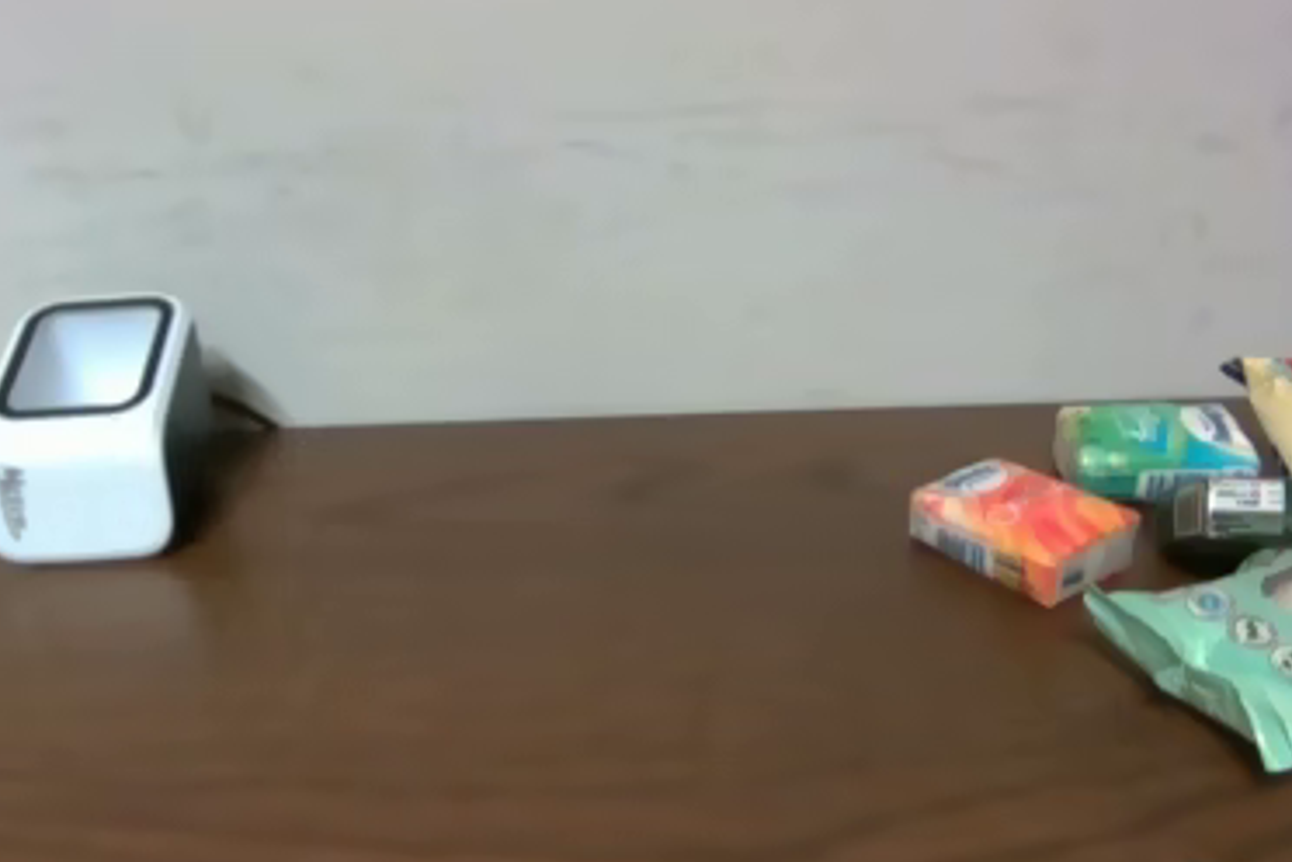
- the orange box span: 0.08 m.
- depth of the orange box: 0.43 m.
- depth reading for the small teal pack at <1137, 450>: 0.47 m.
